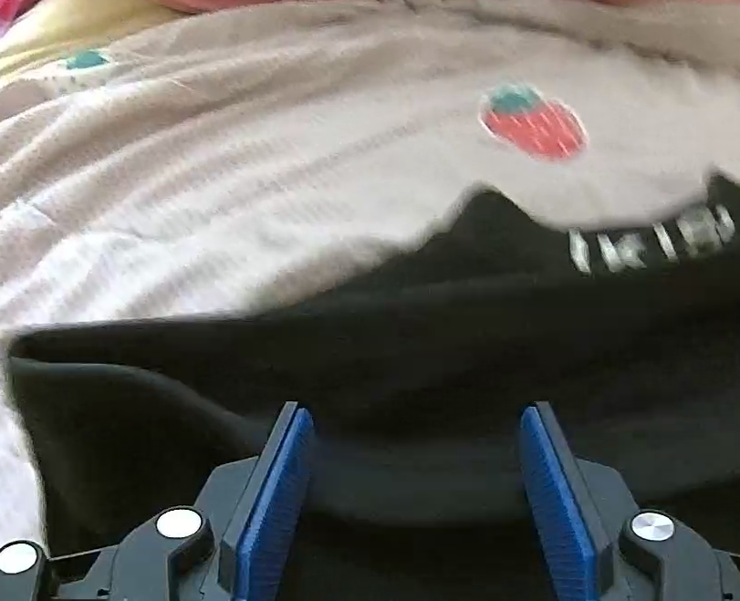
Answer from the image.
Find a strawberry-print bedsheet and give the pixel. (232, 159)
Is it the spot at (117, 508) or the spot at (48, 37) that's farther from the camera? The spot at (48, 37)
